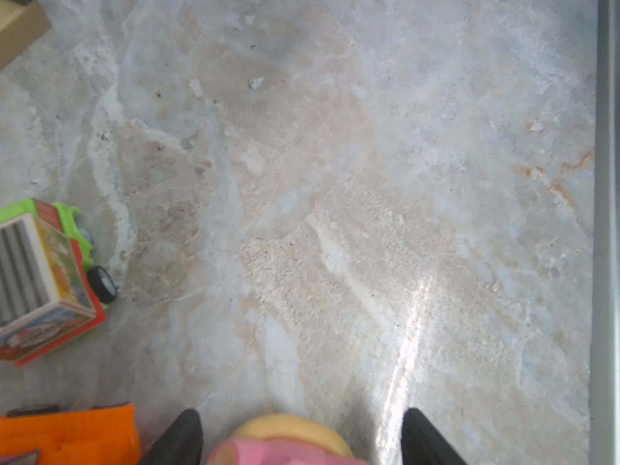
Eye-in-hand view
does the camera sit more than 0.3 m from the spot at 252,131 No
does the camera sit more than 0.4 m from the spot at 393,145 No
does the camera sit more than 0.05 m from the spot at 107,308 Yes
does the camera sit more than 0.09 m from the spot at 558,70 Yes
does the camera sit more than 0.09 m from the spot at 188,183 Yes
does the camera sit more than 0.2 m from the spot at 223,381 No
